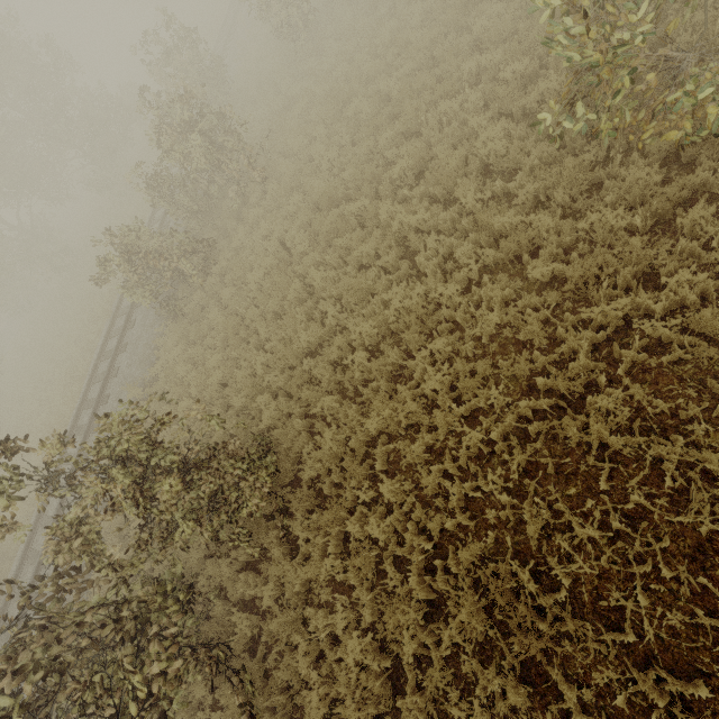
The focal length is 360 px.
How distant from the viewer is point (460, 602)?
4.75 m

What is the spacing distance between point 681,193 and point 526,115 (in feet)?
13.6

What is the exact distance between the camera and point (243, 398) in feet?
29.0

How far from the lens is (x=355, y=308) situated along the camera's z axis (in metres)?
8.23

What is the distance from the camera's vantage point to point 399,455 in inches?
255

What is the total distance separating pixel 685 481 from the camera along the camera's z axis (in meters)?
4.27

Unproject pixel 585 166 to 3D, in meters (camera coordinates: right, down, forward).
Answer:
(3.97, -3.37, 6.30)

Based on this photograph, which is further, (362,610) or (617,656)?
(362,610)

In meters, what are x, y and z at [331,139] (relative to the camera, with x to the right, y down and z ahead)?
(-0.87, -6.94, 11.35)

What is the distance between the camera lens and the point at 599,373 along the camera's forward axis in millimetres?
5145

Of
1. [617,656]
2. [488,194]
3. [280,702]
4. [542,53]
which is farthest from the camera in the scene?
[542,53]

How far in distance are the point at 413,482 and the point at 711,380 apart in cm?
418

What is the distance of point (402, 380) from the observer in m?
7.04

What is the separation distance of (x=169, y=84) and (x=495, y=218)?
18379 mm

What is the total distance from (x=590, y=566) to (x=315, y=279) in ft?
24.2

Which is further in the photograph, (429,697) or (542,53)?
(542,53)

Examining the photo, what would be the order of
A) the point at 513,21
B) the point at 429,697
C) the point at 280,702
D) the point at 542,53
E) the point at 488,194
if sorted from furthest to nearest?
the point at 513,21 > the point at 542,53 > the point at 488,194 > the point at 280,702 > the point at 429,697

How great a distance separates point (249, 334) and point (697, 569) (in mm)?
9878

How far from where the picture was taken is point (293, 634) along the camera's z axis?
19.6 feet

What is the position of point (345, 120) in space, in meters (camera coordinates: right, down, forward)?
(-0.45, -7.62, 11.48)

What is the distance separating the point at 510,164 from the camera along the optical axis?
23.7ft

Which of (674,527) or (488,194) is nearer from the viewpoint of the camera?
(674,527)

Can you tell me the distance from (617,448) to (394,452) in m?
3.34
